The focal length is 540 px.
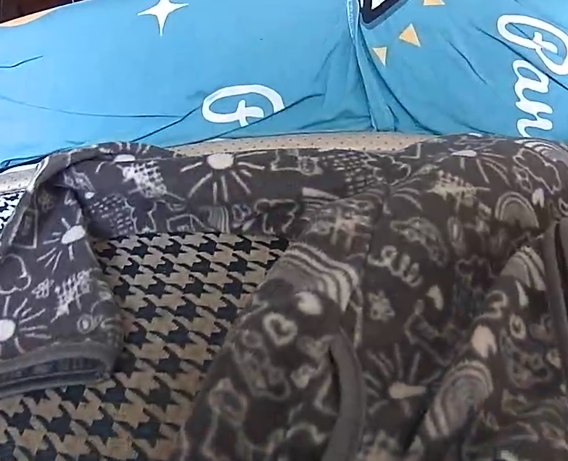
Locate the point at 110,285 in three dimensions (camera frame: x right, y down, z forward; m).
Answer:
(-0.114, 0.033, 0.343)

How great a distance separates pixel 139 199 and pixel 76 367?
0.123 meters

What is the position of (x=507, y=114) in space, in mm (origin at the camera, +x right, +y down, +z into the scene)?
(215, -122, 495)

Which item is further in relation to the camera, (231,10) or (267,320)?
(231,10)

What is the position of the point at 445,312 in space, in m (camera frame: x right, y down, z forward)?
(0.076, 0.037, 0.245)

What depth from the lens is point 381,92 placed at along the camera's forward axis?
49.8cm

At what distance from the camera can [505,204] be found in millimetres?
307

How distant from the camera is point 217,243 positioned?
1.218ft

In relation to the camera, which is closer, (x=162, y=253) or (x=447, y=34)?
(x=162, y=253)

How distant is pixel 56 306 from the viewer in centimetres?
31.3

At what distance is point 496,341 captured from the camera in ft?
0.708

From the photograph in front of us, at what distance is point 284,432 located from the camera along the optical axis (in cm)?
18.3

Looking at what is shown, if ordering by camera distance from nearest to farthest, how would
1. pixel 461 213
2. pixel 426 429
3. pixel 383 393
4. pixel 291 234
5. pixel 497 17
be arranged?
pixel 426 429 → pixel 383 393 → pixel 461 213 → pixel 291 234 → pixel 497 17

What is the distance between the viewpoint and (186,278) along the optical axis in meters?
0.342

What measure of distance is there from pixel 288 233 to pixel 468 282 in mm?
135

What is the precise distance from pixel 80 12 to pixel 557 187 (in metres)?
0.481

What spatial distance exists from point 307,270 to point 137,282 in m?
0.150

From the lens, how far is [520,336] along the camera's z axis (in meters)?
0.223

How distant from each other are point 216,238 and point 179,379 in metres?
0.131

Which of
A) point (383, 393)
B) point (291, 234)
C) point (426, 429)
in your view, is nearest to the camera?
point (426, 429)

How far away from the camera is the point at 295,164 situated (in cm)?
34.5

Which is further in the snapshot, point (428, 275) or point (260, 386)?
point (428, 275)

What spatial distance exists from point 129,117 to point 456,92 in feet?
1.044
